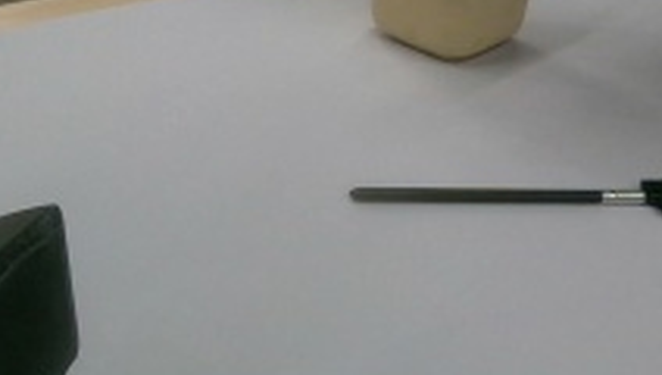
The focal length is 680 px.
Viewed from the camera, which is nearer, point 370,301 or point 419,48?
point 370,301

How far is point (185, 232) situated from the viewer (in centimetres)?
27.2

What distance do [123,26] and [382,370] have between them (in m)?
0.31

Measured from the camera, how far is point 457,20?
401 mm

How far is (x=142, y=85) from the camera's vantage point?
373 mm

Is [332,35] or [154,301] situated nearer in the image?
[154,301]

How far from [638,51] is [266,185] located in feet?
0.96

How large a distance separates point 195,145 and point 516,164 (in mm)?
156

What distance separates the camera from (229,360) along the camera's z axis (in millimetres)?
220

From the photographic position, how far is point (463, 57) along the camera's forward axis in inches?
16.55

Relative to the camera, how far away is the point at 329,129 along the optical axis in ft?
1.13

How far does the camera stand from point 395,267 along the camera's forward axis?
26.3 cm

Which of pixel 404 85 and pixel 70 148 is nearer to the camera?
pixel 70 148

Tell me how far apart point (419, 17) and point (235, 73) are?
0.385 ft

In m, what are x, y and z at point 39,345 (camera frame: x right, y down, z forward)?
(-0.035, 0.019, 0.081)

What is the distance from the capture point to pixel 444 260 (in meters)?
0.27

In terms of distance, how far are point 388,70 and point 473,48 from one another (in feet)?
0.18

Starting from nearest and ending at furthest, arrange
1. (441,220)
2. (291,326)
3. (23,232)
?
(23,232), (291,326), (441,220)

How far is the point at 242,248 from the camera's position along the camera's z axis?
0.872ft

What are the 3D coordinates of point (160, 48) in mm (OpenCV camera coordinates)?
(-104, -85, 412)

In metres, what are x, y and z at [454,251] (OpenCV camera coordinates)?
(0.050, 0.026, 0.273)

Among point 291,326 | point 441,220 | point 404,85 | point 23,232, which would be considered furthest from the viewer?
point 404,85

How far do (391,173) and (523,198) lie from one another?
6.0 centimetres
